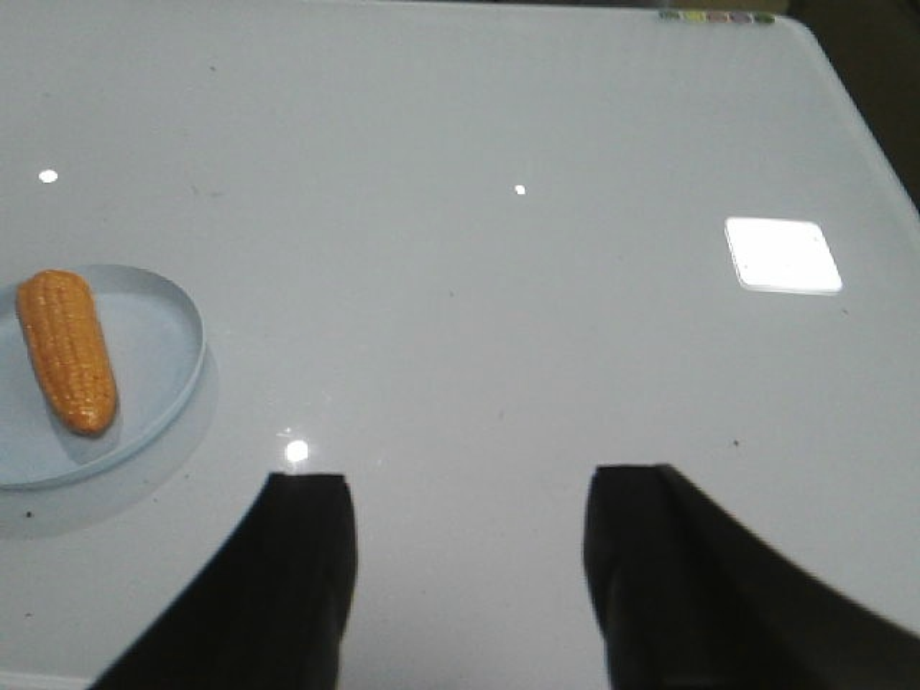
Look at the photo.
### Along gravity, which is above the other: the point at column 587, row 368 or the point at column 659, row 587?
point at column 659, row 587

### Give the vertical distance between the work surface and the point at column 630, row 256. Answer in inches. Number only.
0.0

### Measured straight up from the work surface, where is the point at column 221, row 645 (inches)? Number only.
12.0

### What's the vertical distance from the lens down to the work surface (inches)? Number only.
15.1

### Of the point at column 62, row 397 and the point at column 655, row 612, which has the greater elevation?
point at column 655, row 612

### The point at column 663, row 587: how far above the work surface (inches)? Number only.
11.7

